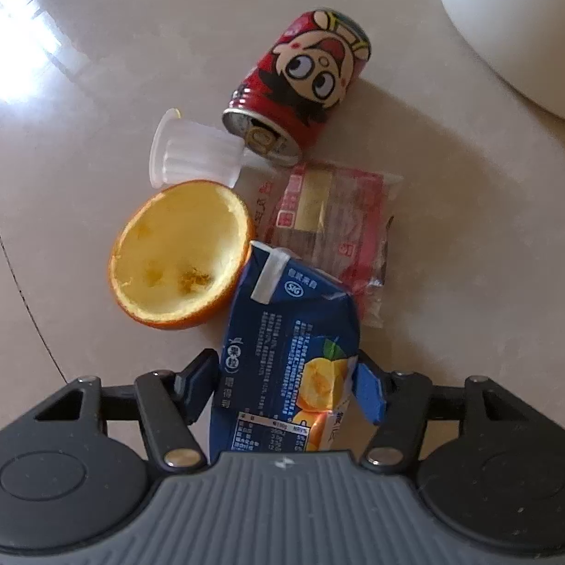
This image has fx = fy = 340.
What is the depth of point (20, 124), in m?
0.21
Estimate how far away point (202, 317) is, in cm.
13.6
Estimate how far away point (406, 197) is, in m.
0.18
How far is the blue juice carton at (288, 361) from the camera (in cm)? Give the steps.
Real size ≈ 5.4 cm
Endpoints: (222, 347), (354, 376)
Size in the image = √((354 − 222)² + (376 − 347)²) = 135 px
Distance = focal length × real size ÷ size in the image = 340 × 5.4 ÷ 135 = 13.6 cm
